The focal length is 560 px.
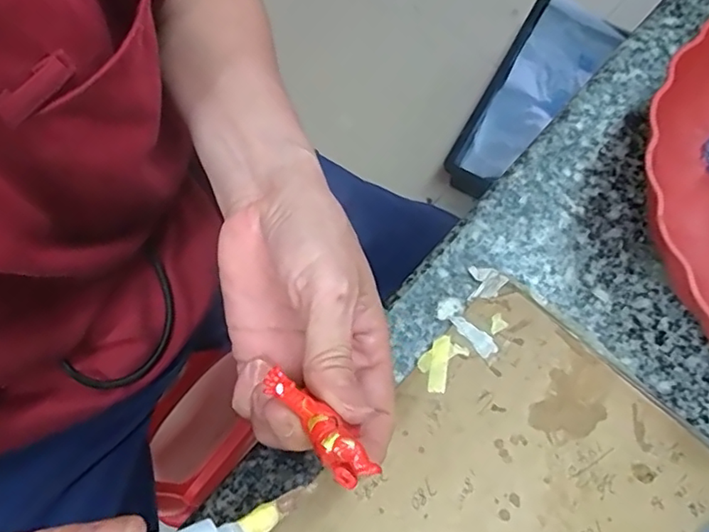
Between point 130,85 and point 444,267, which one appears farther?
point 444,267

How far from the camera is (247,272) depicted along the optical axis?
0.243 metres

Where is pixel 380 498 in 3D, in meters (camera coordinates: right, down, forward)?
(0.011, 0.103, 0.248)

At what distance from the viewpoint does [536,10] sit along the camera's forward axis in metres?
1.095

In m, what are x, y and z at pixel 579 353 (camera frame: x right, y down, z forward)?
(0.107, 0.041, 0.265)

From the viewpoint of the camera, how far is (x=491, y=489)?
0.249 metres

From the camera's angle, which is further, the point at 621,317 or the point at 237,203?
the point at 621,317

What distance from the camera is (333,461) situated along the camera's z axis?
0.636ft

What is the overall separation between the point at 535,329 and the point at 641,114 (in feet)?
0.474

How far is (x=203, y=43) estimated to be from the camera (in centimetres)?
29.4

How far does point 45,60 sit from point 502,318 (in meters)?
0.217

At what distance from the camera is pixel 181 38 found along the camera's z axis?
299 mm

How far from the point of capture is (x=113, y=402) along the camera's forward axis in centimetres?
35.9

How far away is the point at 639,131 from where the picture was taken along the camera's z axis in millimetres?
311

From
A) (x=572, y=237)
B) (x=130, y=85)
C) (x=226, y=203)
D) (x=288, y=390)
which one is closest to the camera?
(x=288, y=390)

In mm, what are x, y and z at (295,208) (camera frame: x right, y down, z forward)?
(-24, -24, 230)

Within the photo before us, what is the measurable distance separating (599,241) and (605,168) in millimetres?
43

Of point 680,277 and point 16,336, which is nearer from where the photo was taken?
point 680,277

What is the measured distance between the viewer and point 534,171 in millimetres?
304

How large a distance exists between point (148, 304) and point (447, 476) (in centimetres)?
22.4

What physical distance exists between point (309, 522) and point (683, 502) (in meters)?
0.163

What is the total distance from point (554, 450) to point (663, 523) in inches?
2.09

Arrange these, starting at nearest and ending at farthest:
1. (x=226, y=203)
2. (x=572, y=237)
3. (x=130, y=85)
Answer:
(x=130, y=85), (x=226, y=203), (x=572, y=237)
